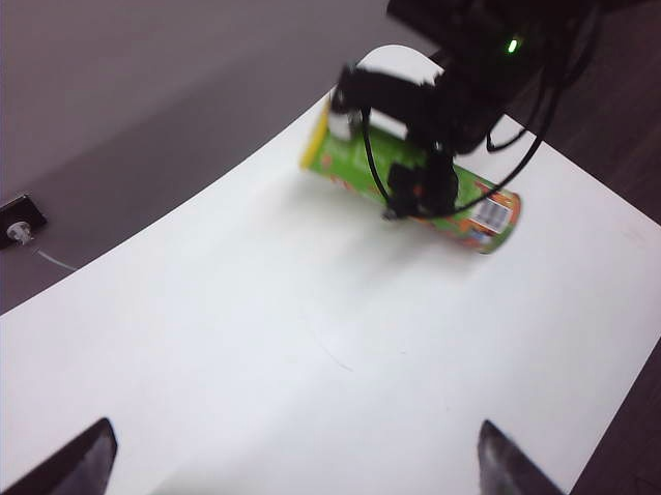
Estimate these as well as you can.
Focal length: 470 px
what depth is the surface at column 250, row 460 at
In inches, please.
14.8 inches.

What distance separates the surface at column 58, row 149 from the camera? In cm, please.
75.8 centimeters.

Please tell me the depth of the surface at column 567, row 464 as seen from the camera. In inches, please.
15.6 inches.

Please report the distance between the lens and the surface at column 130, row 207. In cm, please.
96.5 centimeters.

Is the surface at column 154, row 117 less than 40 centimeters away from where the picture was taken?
No.

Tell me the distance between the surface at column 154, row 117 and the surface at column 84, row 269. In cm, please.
49.4 centimeters.

